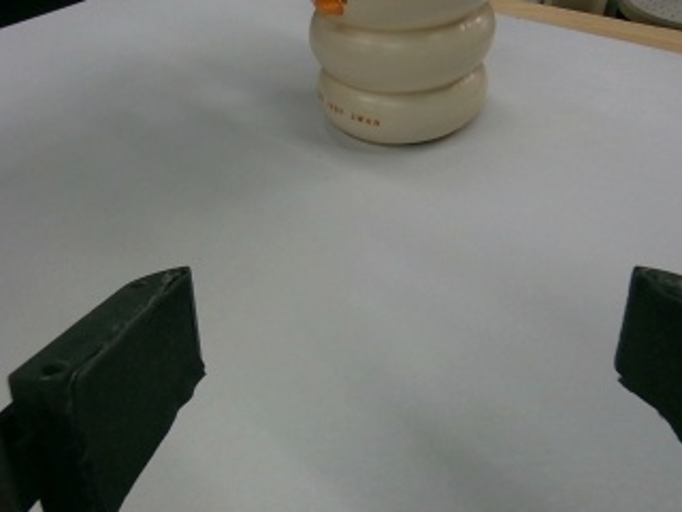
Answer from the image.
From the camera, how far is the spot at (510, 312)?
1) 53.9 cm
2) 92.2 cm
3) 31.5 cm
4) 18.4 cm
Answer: 4) 18.4 cm
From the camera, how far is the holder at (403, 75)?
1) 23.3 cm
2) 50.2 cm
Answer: 1) 23.3 cm
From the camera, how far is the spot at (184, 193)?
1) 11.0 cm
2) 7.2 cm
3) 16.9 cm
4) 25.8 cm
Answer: 4) 25.8 cm
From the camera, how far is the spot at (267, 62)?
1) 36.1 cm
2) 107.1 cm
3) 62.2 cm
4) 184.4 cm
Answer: 1) 36.1 cm
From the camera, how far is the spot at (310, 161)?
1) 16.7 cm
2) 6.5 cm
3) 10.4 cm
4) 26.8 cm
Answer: 4) 26.8 cm
